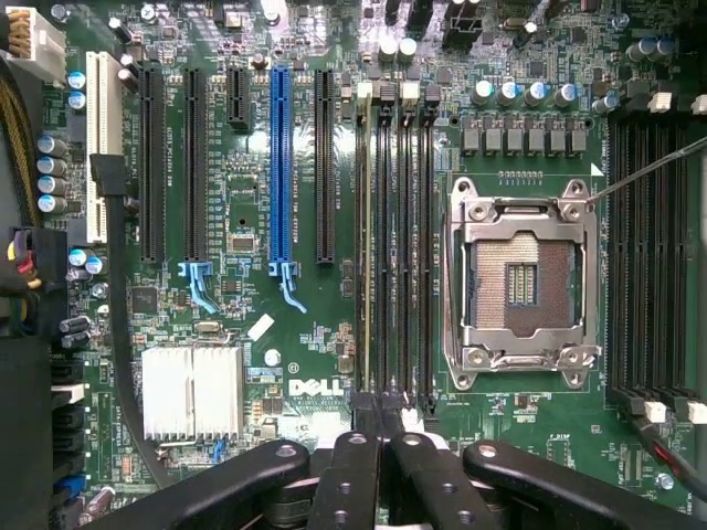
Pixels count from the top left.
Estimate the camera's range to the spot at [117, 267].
Roughly 20 cm from the viewpoint.
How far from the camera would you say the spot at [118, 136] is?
Looks like 20 cm.
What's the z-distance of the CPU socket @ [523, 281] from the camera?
Somewhere near 21 cm.
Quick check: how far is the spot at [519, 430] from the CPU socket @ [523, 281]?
It comes to 7 cm.
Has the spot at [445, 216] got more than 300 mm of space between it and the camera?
No.
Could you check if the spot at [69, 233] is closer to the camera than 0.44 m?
Yes.
